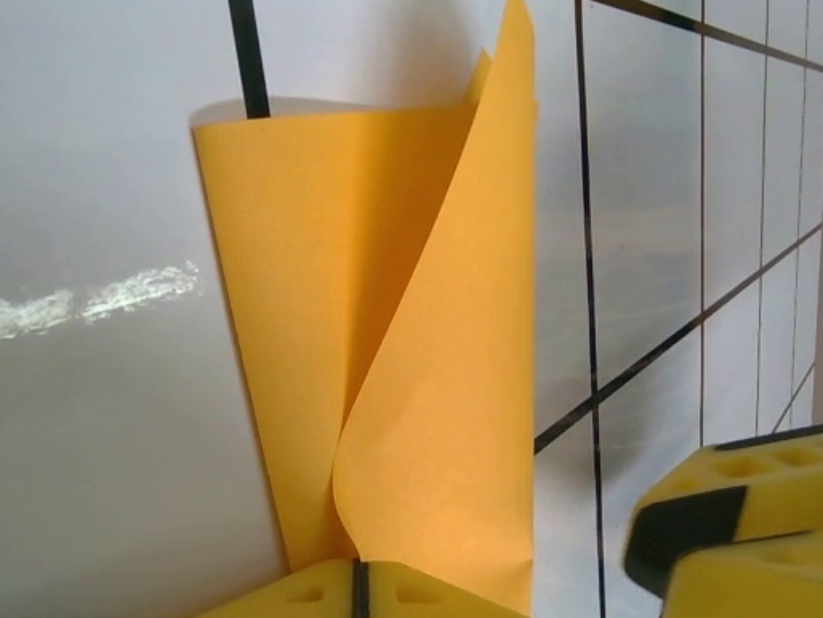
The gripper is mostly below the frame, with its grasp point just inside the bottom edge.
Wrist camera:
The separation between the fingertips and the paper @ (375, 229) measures 5 cm.
